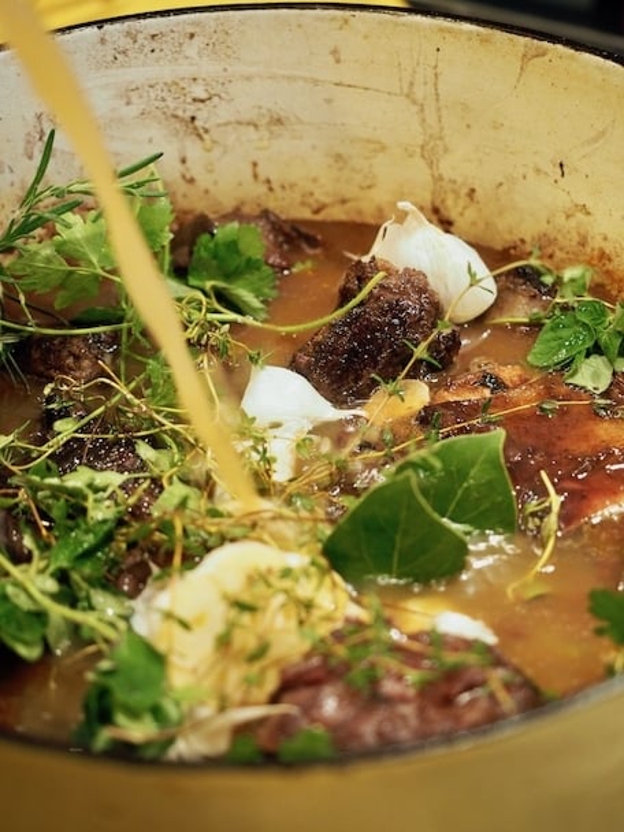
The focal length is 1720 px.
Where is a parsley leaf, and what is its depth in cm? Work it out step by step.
Pixel: (234, 268)
Edge pixels: (205, 234), (266, 315)
Size in pixels = √((266 − 205)² + (315 − 234)²) = 101 px
Physical size ≈ 4.2 cm
Depth = focal length × physical size / size in pixels = 1720 × 4.2 / 101 = 71.5 cm
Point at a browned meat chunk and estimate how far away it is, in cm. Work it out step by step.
Pixel: (400, 695)
Edge pixels: (260, 725), (526, 679)
Size in pixels = √((526 − 260)² + (725 − 679)²) = 270 px
Physical size ≈ 7.9 cm
Depth = focal length × physical size / size in pixels = 1720 × 7.9 / 270 = 50.3 cm
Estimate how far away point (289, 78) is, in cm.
75.1
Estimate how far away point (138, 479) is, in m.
0.621
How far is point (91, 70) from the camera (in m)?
0.733
